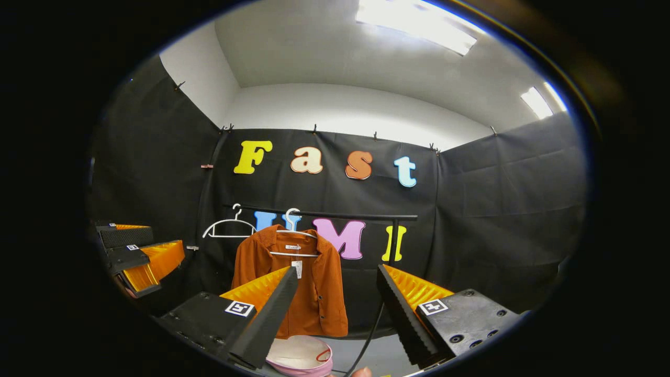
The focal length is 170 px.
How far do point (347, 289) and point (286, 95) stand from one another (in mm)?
2390

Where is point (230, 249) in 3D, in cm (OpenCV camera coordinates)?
(-74.8, 45.0, 95.1)

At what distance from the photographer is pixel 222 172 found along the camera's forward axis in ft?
3.608

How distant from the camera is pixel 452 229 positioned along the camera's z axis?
0.985 meters

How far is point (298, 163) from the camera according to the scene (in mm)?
1194

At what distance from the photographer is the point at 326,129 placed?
1.348 metres

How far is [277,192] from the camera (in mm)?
1120

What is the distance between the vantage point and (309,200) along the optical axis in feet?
3.737

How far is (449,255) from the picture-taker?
0.932m

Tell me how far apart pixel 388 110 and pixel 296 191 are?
1594 millimetres

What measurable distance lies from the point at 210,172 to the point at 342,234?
117.3 centimetres

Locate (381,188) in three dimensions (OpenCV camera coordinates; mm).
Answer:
(330, -36, 1194)

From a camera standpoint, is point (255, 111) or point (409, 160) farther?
point (255, 111)

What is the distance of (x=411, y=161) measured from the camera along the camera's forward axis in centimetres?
126.6

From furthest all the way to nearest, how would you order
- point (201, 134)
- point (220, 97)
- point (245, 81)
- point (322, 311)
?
point (245, 81), point (220, 97), point (201, 134), point (322, 311)

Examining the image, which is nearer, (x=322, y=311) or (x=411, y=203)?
(x=322, y=311)

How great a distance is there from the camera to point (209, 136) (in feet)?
3.407

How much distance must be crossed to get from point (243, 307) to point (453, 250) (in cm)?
129.2

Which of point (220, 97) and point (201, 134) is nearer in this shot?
point (201, 134)

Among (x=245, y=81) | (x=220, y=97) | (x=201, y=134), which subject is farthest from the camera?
(x=245, y=81)

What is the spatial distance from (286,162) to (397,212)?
2.993 feet

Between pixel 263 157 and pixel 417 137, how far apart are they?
160.0 cm

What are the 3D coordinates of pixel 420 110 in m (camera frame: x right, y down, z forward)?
(1.145, -1.284, 1.825)
